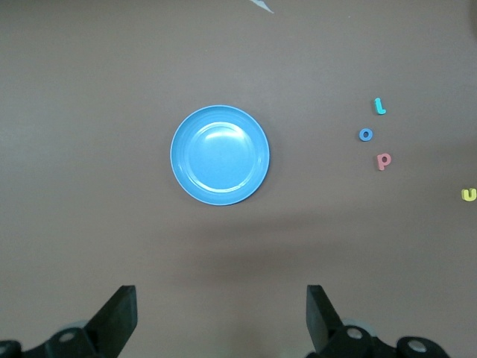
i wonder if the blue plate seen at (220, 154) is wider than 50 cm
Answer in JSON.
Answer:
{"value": false}
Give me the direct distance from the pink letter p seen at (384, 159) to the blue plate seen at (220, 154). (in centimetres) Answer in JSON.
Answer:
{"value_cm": 32.7}
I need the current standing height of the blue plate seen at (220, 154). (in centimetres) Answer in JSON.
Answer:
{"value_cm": 1.7}
